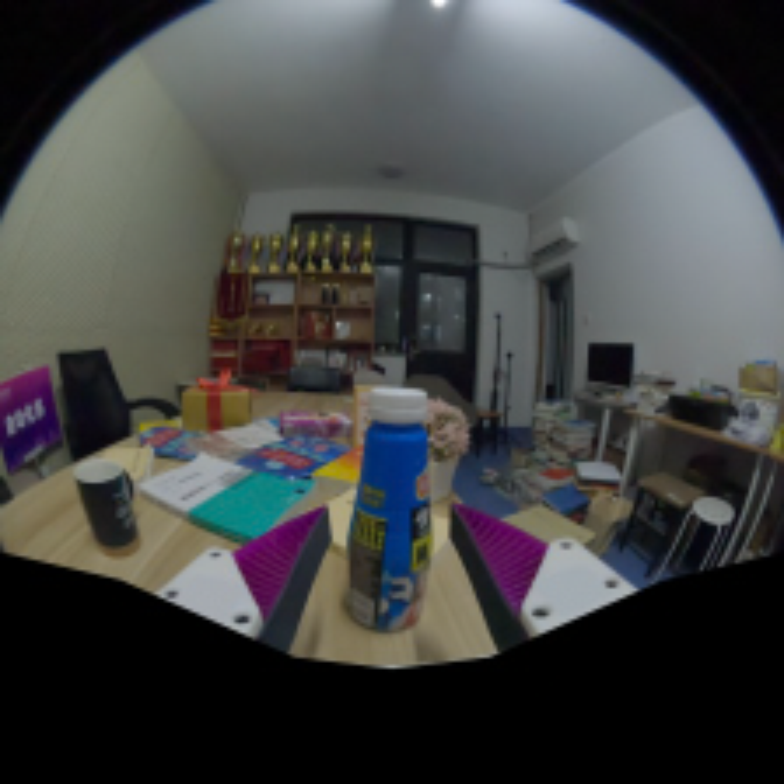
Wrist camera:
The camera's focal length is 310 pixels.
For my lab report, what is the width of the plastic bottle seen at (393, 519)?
It's about 4.9 centimetres across.
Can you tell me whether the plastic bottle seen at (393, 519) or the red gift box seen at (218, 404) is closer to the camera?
The plastic bottle is closest.
